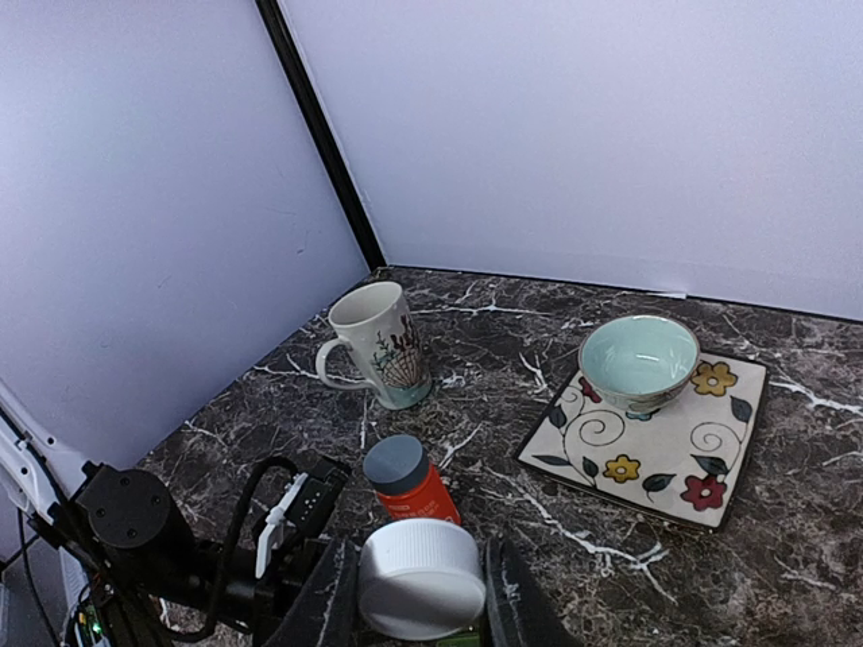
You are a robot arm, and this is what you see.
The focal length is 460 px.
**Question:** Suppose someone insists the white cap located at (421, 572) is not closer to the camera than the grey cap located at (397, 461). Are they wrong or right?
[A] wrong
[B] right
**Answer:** [A] wrong

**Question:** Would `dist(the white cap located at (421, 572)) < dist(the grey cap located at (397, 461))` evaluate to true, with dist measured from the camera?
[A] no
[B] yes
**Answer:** [B] yes

